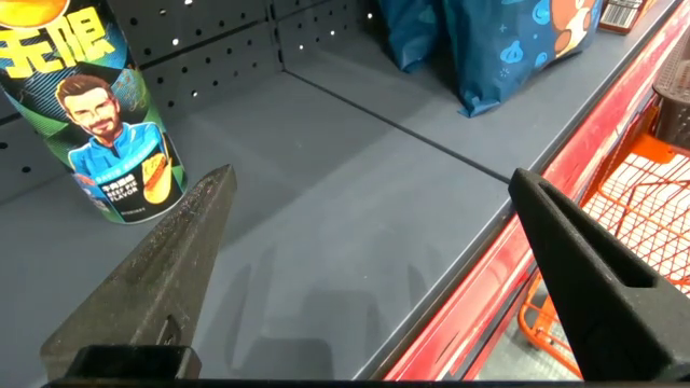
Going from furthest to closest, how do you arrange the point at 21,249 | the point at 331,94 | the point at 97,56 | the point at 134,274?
the point at 331,94, the point at 21,249, the point at 97,56, the point at 134,274

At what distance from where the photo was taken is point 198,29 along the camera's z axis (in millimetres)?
349

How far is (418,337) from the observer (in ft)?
0.637

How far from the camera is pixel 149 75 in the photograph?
331 mm

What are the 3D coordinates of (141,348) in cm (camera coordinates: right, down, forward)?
(-3.8, 2.8, 6.5)

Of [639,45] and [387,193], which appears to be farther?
[639,45]

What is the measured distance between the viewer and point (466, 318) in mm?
224

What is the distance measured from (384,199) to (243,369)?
0.477 ft

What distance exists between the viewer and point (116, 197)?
247mm

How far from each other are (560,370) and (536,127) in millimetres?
928

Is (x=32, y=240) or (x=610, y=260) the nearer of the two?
(x=610, y=260)

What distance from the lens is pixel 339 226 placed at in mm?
251

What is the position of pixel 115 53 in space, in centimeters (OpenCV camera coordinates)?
(-13.4, -8.6, 20.5)

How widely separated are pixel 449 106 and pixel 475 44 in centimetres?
5.9

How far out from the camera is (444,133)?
0.314 metres

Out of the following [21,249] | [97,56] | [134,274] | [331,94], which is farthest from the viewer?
[331,94]

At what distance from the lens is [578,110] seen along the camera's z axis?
32.7cm

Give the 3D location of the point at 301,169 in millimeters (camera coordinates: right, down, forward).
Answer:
(-36, -24, 294)

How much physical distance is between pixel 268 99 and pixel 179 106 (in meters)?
0.091

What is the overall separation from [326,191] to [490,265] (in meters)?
0.128

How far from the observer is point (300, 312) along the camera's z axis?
0.209 m

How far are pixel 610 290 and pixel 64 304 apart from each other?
0.286 metres

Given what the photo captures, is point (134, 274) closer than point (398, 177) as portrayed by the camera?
Yes
